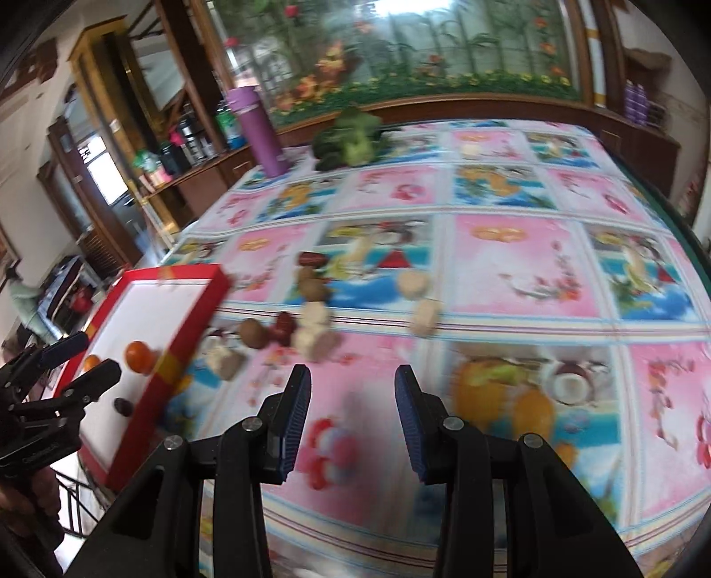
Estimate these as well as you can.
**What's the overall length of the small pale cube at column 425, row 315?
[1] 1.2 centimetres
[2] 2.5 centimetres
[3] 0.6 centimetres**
[2] 2.5 centimetres

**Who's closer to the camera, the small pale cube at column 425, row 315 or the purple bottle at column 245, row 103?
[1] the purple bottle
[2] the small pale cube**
[2] the small pale cube

